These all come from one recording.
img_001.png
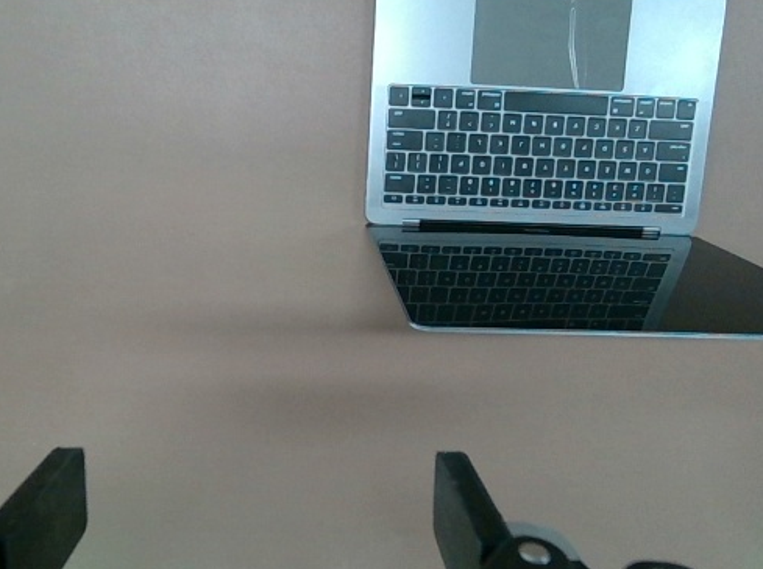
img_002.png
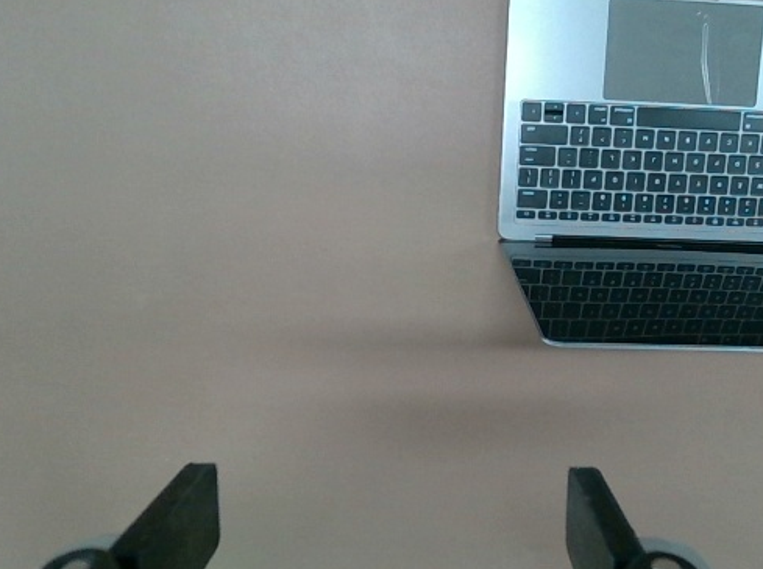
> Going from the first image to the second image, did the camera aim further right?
no
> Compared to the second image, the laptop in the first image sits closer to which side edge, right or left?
left
